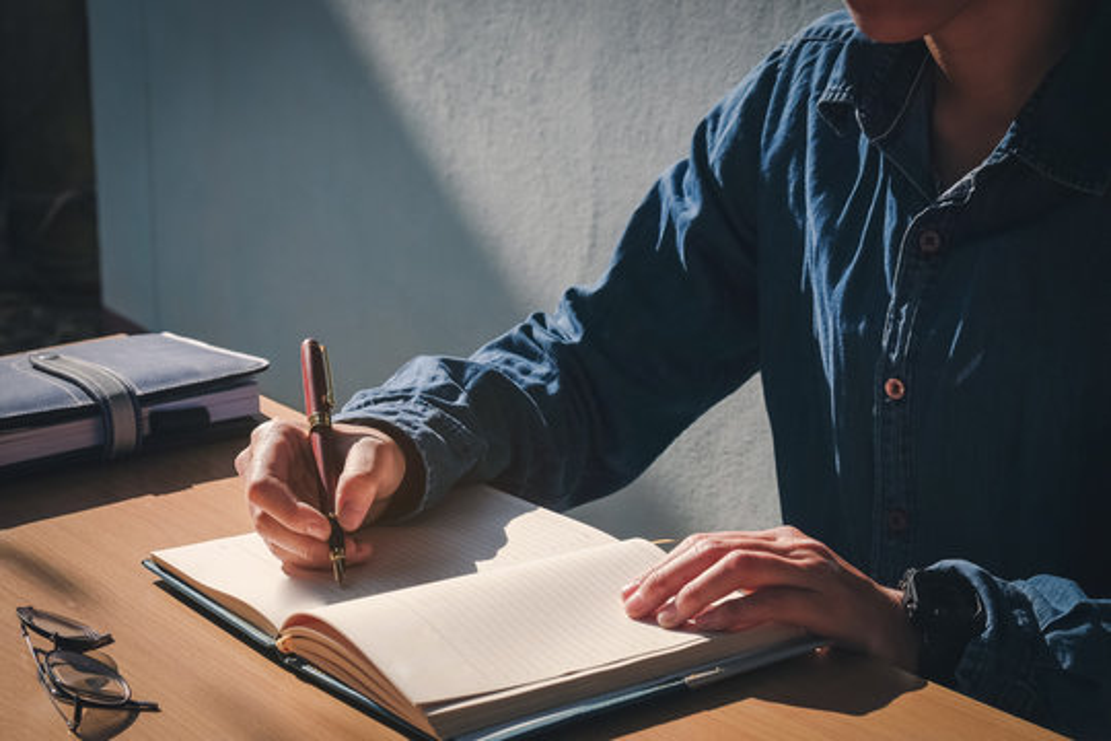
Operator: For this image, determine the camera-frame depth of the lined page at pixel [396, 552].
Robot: 109.1 cm.
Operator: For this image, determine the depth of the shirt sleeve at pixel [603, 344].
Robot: 134.7 cm.
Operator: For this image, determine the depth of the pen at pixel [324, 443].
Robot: 113.7 cm.
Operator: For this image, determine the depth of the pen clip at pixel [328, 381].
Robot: 116.6 cm.
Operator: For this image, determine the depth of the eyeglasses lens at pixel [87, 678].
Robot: 95.4 cm.
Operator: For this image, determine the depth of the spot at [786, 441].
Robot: 133.0 cm.
